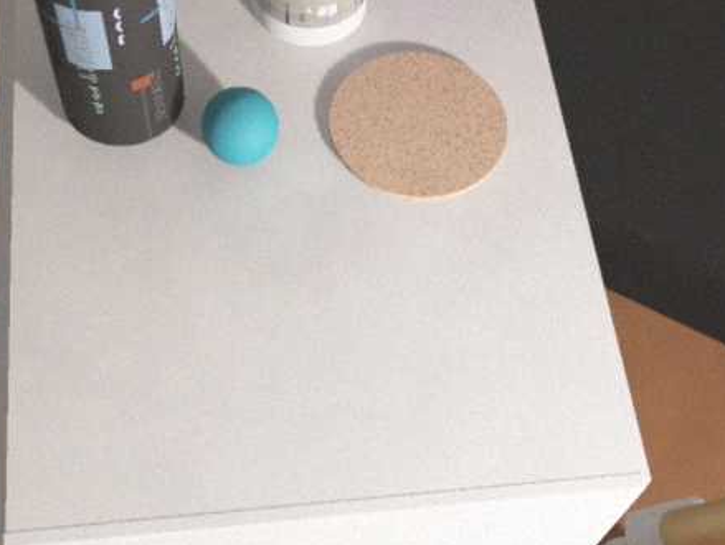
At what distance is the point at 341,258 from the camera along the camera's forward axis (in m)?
0.614

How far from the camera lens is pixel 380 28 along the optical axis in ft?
2.284

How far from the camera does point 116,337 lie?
58.2 centimetres

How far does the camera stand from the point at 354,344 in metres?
0.589

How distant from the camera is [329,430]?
565 millimetres

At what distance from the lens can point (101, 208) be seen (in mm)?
620

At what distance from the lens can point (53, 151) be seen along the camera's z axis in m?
0.637

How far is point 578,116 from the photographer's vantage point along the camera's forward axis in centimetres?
234.0

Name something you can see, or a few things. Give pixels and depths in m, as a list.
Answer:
- ball (240,126): 0.606 m
- coaster (418,126): 0.657 m
